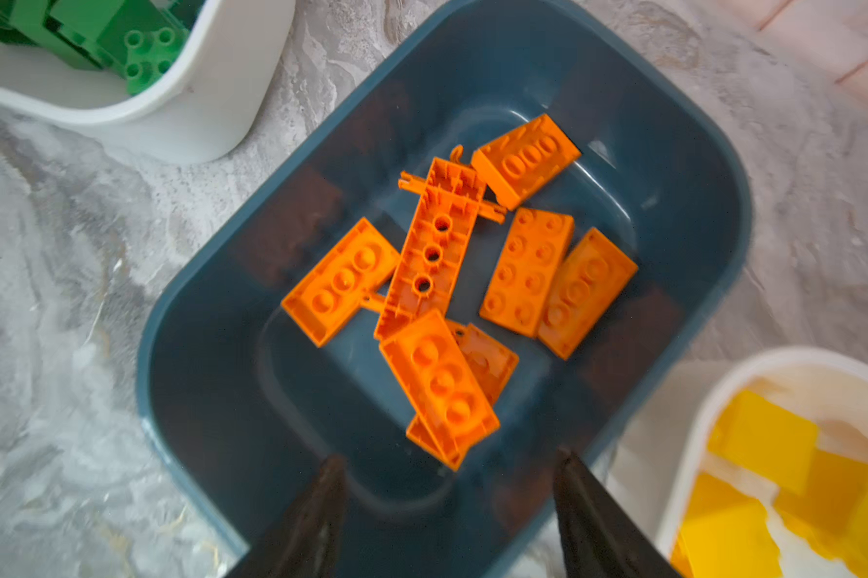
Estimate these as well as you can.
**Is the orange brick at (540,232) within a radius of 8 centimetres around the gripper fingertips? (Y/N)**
N

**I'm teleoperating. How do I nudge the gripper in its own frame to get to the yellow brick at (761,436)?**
right: 15.2 centimetres, then down: 4.2 centimetres, then forward: 4.5 centimetres

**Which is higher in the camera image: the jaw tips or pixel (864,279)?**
pixel (864,279)

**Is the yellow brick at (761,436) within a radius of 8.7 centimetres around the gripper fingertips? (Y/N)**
N

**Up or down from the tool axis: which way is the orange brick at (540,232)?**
up

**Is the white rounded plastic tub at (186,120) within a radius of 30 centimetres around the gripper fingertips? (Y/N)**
Y

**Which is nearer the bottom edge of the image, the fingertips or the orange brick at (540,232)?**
the fingertips

